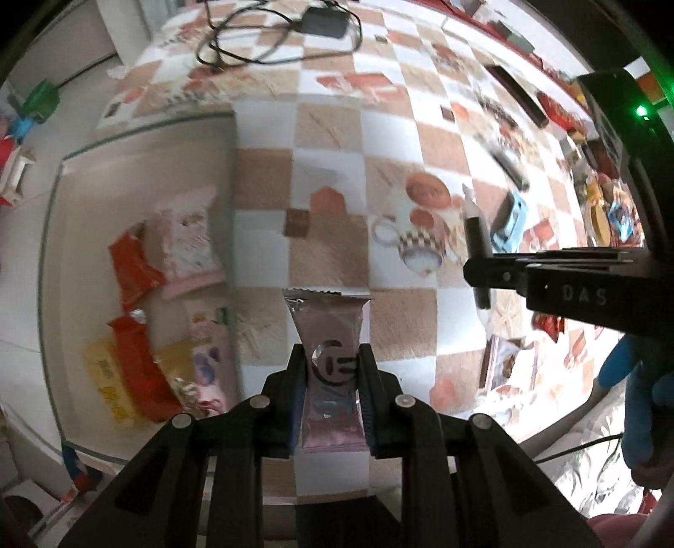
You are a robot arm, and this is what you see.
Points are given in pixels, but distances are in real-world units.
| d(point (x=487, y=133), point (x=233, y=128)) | 321 mm. |
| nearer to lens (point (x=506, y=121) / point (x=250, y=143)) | Point (x=250, y=143). |
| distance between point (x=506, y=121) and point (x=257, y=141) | 374 mm. |
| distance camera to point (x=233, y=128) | 202 mm. |
